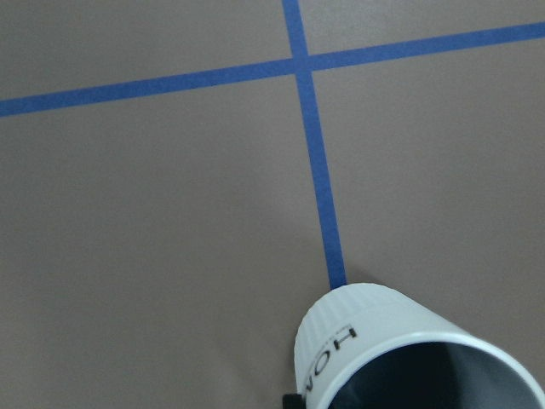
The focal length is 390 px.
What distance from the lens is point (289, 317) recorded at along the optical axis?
0.747 ft

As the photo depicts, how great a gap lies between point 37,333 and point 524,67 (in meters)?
0.331

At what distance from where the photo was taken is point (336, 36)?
9.52 inches

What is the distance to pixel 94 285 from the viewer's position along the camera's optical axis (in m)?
0.226

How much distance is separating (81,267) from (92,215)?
0.030 meters

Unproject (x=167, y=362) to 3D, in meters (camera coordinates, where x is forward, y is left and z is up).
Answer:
(0.224, 0.061, -0.091)

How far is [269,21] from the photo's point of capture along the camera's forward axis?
0.241m

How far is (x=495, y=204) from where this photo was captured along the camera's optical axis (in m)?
0.236

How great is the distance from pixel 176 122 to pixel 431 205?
6.29 inches

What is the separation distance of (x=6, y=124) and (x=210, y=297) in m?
0.159

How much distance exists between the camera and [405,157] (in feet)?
0.777

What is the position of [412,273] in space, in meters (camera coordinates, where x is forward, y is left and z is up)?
(0.231, -0.082, -0.041)

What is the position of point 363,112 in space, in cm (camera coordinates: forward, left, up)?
(23.8, -5.4, 5.5)

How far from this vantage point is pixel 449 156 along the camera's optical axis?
0.237 meters

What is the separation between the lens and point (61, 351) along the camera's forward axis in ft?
0.732

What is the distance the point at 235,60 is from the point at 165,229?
0.361 ft

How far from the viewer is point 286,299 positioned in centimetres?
22.8

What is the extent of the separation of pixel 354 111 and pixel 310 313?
121 millimetres
